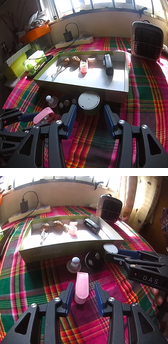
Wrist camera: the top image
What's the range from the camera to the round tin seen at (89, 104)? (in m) 0.118 m, roughly.
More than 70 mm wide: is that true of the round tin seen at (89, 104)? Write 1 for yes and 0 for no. 0
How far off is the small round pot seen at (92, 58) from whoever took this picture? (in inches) Roughly 8.9 in from the viewpoint.
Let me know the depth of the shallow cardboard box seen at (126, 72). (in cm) Roughly 14.8 cm.
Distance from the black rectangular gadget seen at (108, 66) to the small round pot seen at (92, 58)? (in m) The distance is about 0.073 m.
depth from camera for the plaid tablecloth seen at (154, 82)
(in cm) That's 15.2 cm.
